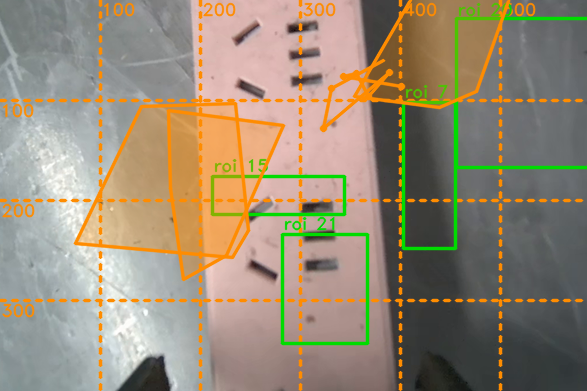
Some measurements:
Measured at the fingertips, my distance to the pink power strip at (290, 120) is 5.9 cm.
